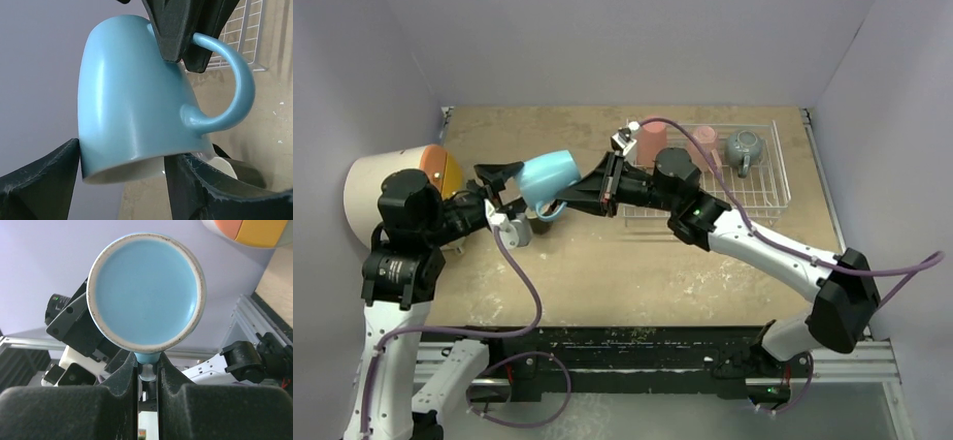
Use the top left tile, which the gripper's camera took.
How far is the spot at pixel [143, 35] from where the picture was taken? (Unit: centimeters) 13.8cm
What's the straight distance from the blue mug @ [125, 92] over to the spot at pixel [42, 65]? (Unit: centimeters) 58.9cm
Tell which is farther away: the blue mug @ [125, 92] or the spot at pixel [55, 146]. The spot at pixel [55, 146]
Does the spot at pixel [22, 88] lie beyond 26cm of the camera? Yes
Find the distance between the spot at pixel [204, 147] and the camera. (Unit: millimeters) 120mm
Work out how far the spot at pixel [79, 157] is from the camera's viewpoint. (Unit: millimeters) 142mm
